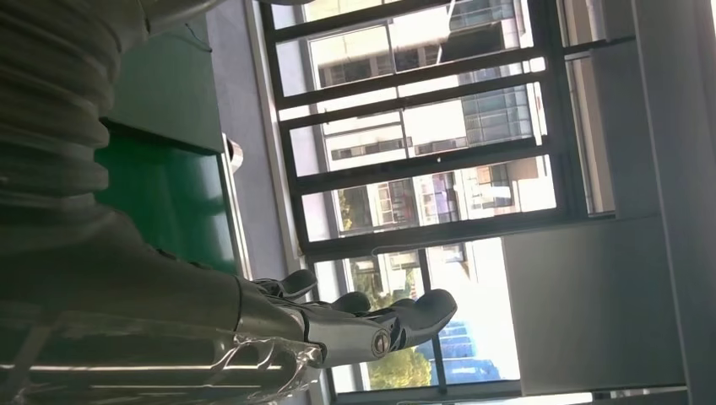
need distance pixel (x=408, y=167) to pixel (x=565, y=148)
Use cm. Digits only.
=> 117
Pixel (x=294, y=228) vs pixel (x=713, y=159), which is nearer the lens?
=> pixel (x=713, y=159)
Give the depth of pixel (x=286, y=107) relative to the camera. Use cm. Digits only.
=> 320
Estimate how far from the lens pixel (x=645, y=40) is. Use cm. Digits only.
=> 225
